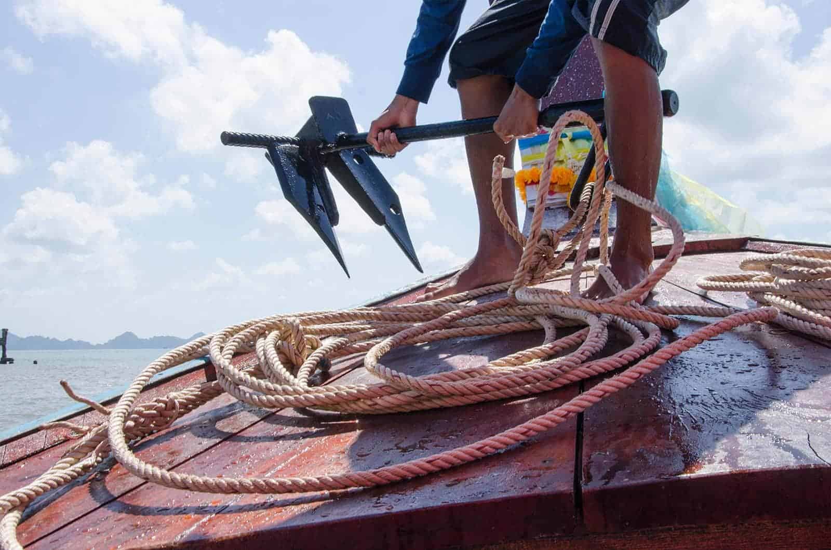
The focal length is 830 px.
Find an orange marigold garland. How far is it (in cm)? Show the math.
Pixel: (556, 183)
Opposite edges: (513, 181), (594, 177)
Apparent size = √((594 - 513)² + (181 - 177)²) = 81 px
Actual size ≈ 21.8 cm
Distance from the camera = focal length × actual size / apparent size = 830 × 21.8 / 81 = 223.4 cm
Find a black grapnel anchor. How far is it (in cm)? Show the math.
Pixel: (361, 170)
Opposite edges: (224, 143), (677, 109)
Apparent size = √((677 - 224)² + (143 - 109)²) = 454 px
Actual size ≈ 78.5 cm
Distance from the camera = focal length × actual size / apparent size = 830 × 78.5 / 454 = 143.5 cm
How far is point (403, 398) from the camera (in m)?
0.837
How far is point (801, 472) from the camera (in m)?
0.659
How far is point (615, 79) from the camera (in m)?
1.069
